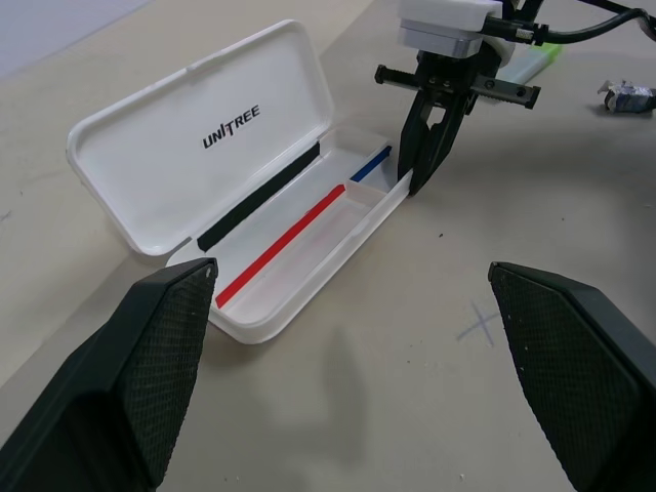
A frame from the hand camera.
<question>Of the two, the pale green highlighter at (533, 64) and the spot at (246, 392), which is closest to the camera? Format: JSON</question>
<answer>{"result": "spot at (246, 392)"}</answer>
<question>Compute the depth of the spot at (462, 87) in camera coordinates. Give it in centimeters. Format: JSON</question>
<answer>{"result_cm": 25.6}</answer>
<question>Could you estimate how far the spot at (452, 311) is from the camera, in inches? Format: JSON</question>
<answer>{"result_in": 8.8}</answer>
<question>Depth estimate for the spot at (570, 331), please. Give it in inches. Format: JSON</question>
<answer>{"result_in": 2.8}</answer>
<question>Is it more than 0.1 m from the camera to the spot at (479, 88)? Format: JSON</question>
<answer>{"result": true}</answer>
